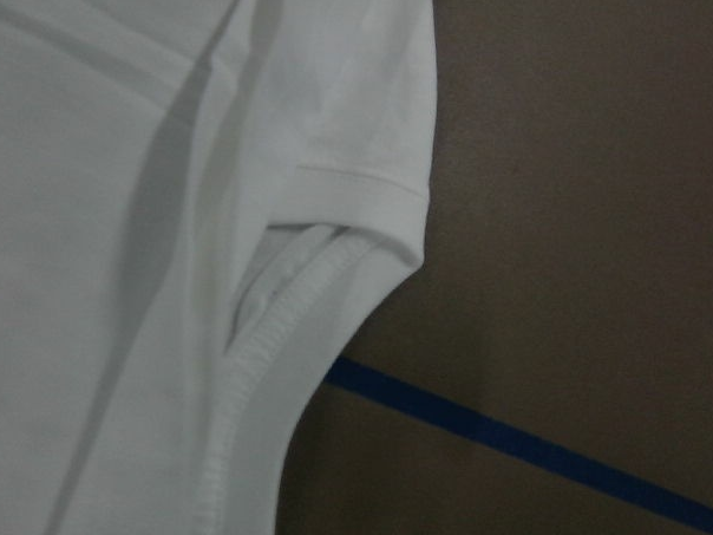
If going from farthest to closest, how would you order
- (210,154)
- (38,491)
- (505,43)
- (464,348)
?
(505,43)
(464,348)
(210,154)
(38,491)

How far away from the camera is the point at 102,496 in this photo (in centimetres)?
15.2

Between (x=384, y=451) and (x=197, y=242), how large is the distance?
91mm

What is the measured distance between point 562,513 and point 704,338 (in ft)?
0.328

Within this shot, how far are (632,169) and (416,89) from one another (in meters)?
0.104

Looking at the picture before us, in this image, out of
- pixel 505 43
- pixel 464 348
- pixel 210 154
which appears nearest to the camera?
pixel 210 154

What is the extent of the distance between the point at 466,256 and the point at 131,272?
0.378ft

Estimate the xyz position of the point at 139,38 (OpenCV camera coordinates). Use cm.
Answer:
(-6.9, -7.4, 17.5)

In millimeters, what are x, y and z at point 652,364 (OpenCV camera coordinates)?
(120, 39, 221)

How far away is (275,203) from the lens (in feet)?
0.588

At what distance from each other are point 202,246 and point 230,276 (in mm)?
13

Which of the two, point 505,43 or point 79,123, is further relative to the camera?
point 505,43

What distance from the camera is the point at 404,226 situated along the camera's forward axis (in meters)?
0.192

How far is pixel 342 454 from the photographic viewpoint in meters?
0.179

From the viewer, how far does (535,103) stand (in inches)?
8.82

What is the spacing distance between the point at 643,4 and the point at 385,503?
0.812 ft

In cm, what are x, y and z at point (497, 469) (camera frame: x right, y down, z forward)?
(5.0, 7.2, 19.4)

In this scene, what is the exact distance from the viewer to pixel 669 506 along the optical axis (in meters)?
0.214

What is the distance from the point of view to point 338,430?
0.179 m

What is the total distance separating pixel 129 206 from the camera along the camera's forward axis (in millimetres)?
166

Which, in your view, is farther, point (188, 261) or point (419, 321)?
point (419, 321)

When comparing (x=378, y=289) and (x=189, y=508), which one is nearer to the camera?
(x=189, y=508)

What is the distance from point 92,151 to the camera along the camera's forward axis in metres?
0.165
